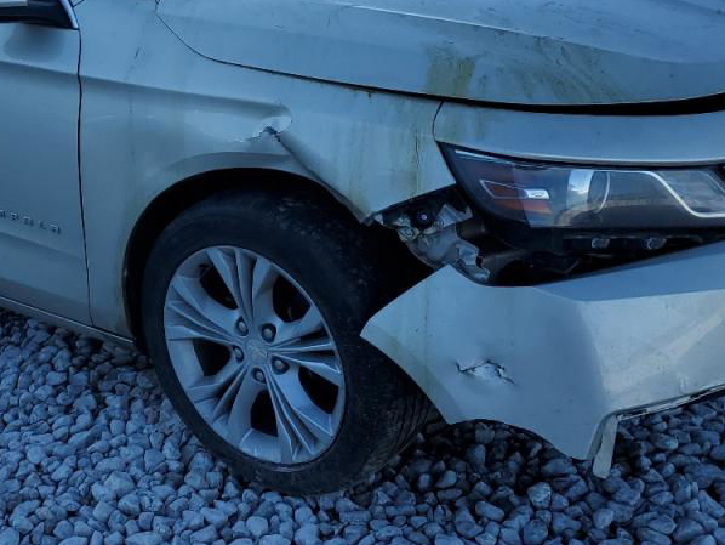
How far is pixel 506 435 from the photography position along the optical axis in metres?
3.39

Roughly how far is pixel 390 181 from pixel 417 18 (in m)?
0.39

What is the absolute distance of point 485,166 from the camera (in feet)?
8.31

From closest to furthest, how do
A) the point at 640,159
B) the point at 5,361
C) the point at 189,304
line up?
the point at 640,159, the point at 189,304, the point at 5,361

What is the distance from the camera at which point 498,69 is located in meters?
2.58

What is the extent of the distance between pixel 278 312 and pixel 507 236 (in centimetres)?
66

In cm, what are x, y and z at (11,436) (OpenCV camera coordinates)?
(-98, 46, 350)

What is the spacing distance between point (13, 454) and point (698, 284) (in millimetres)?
1896

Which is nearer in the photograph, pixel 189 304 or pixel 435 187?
pixel 435 187

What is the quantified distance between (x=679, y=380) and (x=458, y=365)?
16.6 inches

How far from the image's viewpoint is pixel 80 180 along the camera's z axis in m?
3.07

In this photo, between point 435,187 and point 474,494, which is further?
point 474,494

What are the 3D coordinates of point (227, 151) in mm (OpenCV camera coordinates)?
(-301, -270, 2781)

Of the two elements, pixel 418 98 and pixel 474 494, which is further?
pixel 474 494

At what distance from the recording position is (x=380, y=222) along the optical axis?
2663 millimetres

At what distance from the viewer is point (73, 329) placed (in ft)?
11.1

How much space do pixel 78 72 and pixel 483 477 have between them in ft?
4.65

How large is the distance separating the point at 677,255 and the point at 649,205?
0.11 metres

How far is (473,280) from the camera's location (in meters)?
2.57

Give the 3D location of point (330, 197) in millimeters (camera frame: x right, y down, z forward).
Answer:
(-72, -167, 2783)

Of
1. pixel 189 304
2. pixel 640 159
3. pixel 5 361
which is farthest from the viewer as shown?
pixel 5 361

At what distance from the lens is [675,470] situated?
3.24 metres

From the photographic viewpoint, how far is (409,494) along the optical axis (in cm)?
317
